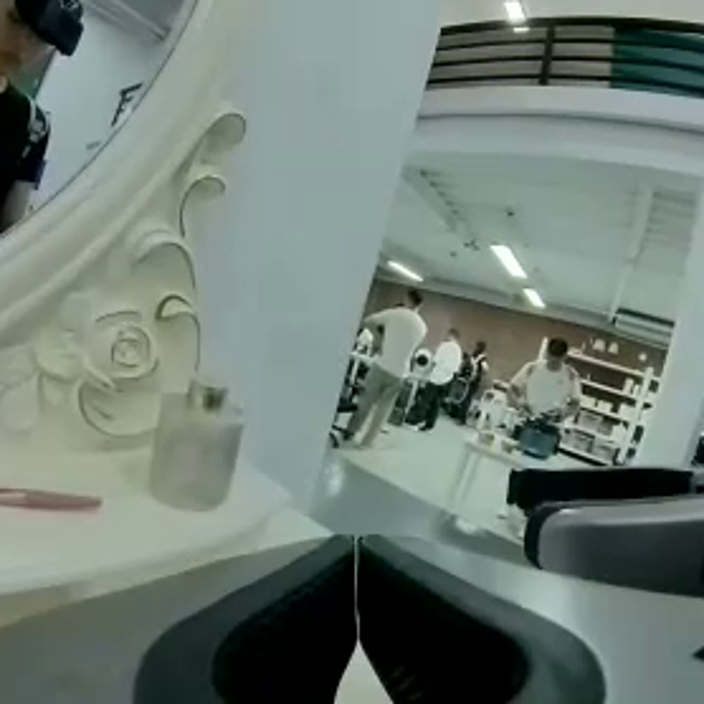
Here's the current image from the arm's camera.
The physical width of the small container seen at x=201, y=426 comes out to 63 millimetres.
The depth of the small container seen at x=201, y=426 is 267 millimetres.
